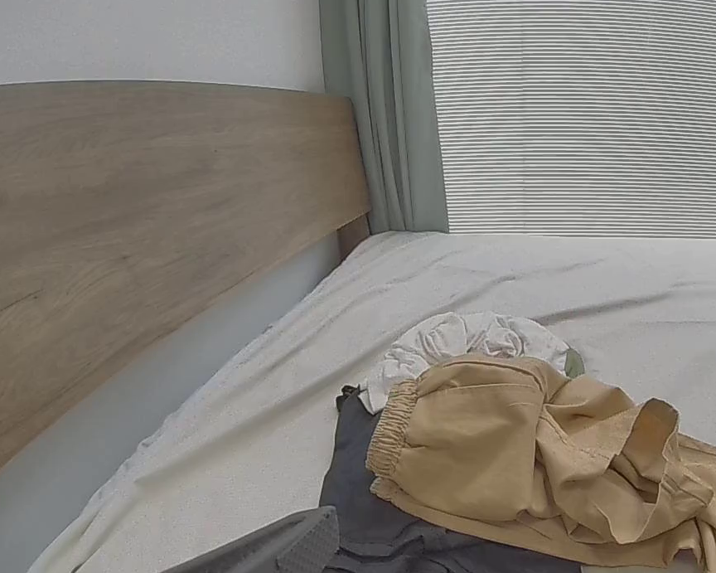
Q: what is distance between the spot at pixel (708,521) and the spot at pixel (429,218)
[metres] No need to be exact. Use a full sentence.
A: The direct distance between the spot at pixel (708,521) and the spot at pixel (429,218) works out to 1.28 m.
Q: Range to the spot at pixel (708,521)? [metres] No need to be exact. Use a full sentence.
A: The spot at pixel (708,521) sits 0.27 m from the camera.
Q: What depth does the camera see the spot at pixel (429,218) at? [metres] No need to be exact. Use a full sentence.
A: Looking through the camera, the spot at pixel (429,218) is about 1.46 m away.
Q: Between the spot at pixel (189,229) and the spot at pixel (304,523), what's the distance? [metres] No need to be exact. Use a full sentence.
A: The Euclidean distance from the spot at pixel (189,229) to the spot at pixel (304,523) measures 0.75 m.
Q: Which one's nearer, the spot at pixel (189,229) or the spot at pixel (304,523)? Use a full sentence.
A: Of the spot at pixel (189,229) and the spot at pixel (304,523), the lower depth value goes to the spot at pixel (304,523).
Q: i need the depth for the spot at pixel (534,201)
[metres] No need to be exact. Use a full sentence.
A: The estimated depth of the spot at pixel (534,201) from the camera is 1.40 m.
